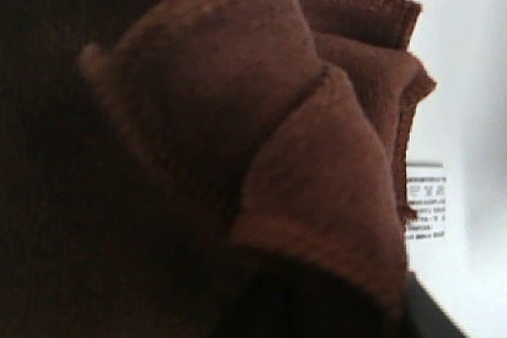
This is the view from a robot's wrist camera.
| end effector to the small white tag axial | 3.3 in. |
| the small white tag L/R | Right. |
